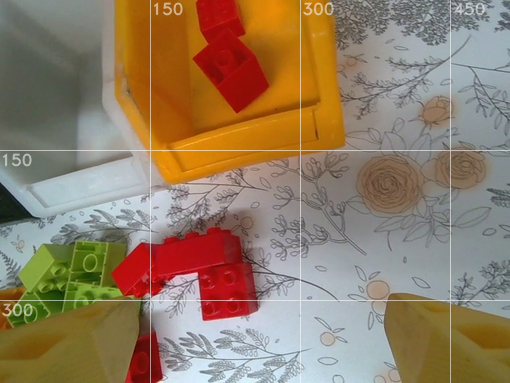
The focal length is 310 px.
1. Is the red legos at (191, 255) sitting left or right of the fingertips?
left
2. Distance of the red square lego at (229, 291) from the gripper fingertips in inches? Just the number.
4.1
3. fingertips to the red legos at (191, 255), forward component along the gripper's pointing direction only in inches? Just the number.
3.5
